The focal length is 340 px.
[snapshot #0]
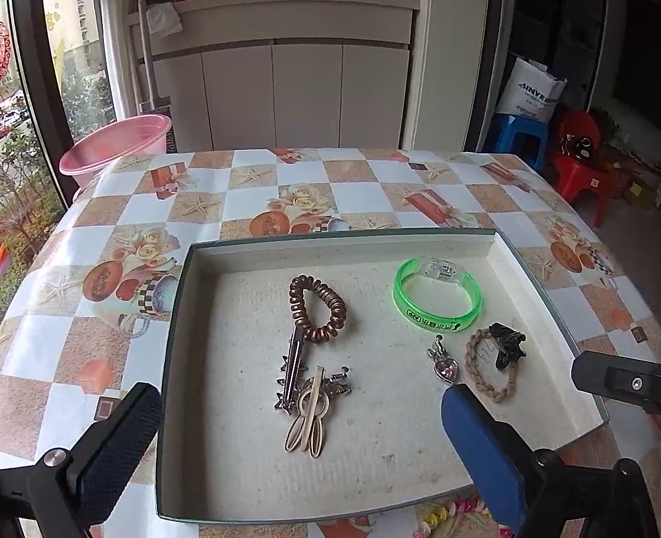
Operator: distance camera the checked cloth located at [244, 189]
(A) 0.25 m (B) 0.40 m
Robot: B
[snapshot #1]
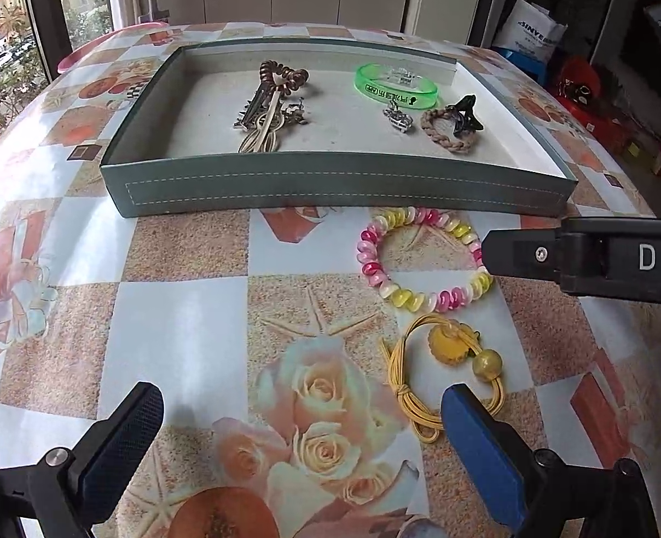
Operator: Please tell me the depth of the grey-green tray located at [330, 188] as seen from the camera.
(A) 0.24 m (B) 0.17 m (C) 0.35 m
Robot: B
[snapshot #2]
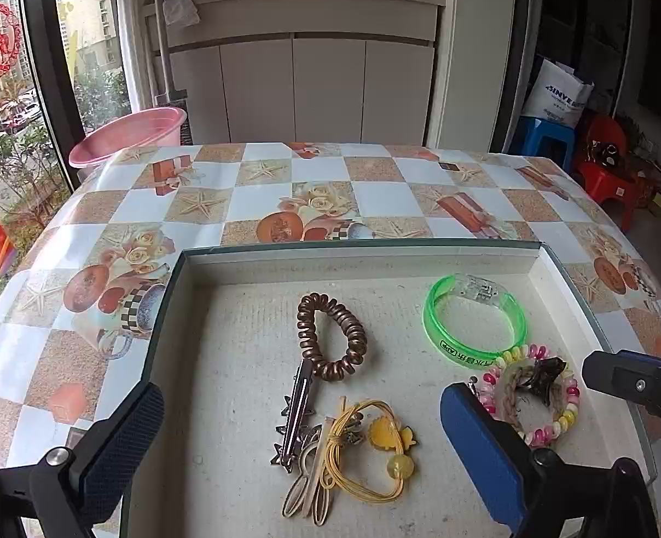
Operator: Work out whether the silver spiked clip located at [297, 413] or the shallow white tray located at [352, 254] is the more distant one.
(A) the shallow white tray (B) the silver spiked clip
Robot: A
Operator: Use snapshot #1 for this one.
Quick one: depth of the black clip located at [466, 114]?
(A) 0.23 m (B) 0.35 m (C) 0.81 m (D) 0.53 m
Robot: A
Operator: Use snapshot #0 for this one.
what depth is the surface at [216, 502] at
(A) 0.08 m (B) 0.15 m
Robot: B
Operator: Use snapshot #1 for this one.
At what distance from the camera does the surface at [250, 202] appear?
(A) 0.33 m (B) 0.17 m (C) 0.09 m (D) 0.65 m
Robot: B
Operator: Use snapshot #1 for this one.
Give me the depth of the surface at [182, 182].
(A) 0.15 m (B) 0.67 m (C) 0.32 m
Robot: A
